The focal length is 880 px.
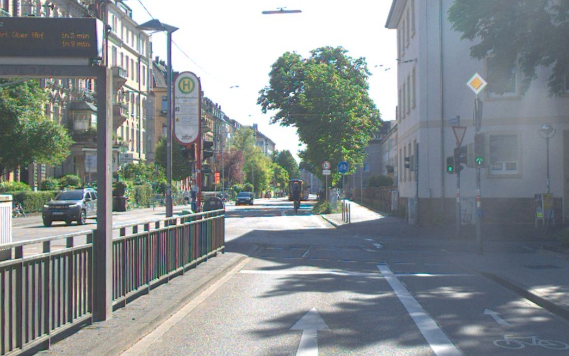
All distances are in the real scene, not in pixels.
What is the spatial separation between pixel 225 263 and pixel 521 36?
15707 mm

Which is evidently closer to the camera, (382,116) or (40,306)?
(40,306)

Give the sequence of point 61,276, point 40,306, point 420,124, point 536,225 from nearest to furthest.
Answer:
point 40,306 < point 61,276 < point 536,225 < point 420,124

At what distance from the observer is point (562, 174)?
111 ft

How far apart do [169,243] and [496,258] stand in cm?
1016

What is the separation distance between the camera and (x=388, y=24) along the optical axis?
47551 mm

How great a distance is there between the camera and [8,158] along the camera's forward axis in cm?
5032

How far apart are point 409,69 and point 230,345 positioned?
33066mm

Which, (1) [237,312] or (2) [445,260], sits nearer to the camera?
(1) [237,312]

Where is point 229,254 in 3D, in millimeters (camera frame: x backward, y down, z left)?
(-21215, 1746, 1308)

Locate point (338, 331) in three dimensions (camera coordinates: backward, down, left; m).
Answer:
(-9.78, 1.63, -0.60)

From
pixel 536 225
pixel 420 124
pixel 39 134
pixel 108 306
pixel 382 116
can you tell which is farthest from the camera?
pixel 382 116

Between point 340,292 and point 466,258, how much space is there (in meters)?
8.53

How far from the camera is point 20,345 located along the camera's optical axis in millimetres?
7344

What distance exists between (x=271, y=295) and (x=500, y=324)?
4200mm

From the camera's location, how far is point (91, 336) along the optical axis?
901 cm

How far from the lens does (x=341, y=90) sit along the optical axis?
214 feet

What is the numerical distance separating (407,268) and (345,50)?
5982 cm

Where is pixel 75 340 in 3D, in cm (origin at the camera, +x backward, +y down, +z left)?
(-873, 150, 201)

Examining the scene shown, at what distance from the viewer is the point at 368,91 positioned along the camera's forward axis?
76449 millimetres

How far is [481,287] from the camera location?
48.3 ft

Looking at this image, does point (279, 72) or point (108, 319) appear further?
point (279, 72)

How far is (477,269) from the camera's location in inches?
724
